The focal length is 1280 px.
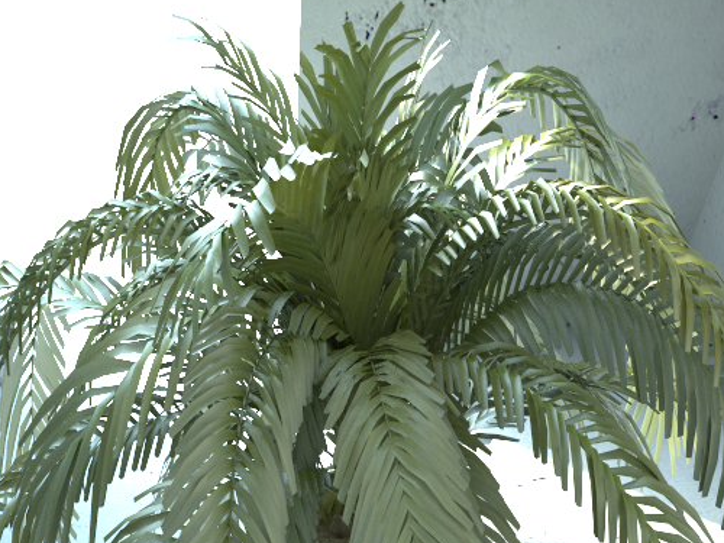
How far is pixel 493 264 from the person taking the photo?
1.46 metres

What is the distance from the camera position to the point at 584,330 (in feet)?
4.51

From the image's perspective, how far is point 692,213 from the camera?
9.81 ft

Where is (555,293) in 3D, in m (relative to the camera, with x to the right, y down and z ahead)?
(0.21, 0.02, 1.40)

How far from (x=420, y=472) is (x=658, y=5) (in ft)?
5.05

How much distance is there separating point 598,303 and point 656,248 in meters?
0.12

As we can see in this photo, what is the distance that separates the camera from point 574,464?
1241 millimetres

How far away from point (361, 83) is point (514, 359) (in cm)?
33

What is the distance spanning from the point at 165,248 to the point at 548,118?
4.07 feet

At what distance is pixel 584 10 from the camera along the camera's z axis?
2.46m

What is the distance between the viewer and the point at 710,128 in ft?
9.11

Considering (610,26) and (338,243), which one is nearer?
(338,243)

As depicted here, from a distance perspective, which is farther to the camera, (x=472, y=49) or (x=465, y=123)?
(x=472, y=49)

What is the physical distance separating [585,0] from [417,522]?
1.45m

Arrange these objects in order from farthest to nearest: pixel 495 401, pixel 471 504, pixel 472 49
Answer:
pixel 472 49, pixel 495 401, pixel 471 504

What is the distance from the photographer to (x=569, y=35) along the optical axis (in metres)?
2.50

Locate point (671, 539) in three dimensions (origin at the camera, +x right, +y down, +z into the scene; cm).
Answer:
(29, 25, 125)

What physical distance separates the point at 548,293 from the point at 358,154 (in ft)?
0.84

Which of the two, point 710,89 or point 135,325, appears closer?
point 135,325

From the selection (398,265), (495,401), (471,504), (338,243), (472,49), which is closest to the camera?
(471,504)

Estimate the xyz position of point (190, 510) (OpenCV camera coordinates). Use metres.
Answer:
(-0.15, 0.21, 1.15)

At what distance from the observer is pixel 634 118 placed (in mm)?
2709

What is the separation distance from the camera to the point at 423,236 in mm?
1576
